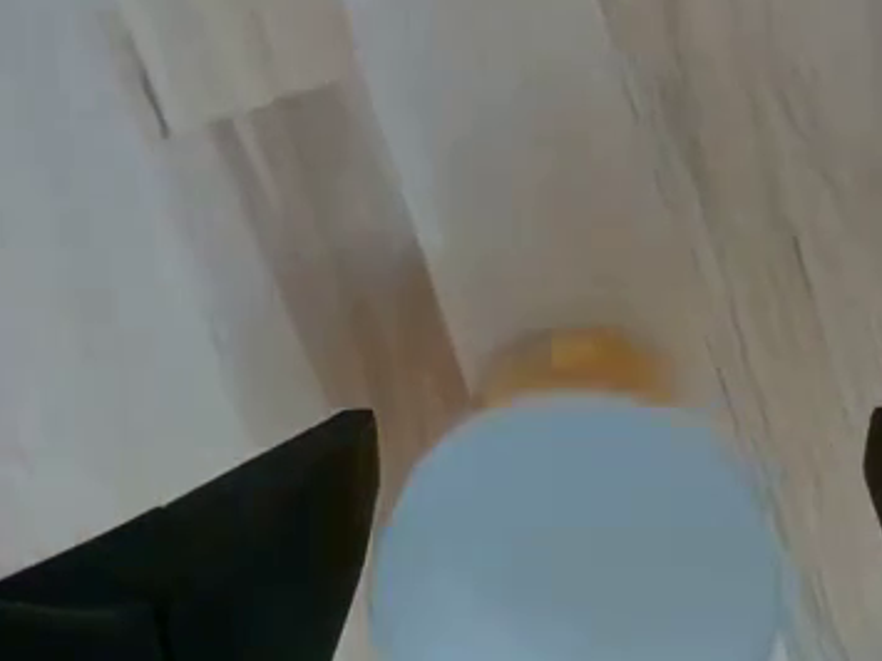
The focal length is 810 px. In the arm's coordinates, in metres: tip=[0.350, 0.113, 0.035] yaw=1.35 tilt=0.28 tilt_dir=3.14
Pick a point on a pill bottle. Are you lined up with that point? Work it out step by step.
Pill bottle: at (577, 572)
Where the gripper would land: (631, 446)
Offset right in the picture ≈ -0.006 m
Offset up in the picture ≈ -0.008 m
Picture right, in the arm's axes = (cos(yaw), sin(yaw)) = (cos(1.35), sin(1.35)) = (0.219, 0.976)
Picture up, in the arm's axes = (-sin(yaw), cos(yaw)) = (-0.976, 0.219)
Move = offset right * picture right + offset up * picture up = -0.006 * (0.219, 0.976) + (-0.008) * (-0.976, 0.219) = (0.006, -0.008) m
New position = tip + move = (0.350, 0.113) + (0.006, -0.008) = (0.356, 0.105) m
Length of the move = sqrt(0.006^2 + (-0.008)^2) = 0.010 m
Lined up (within 0.02 m)? 0.010 < 0.02, so yes
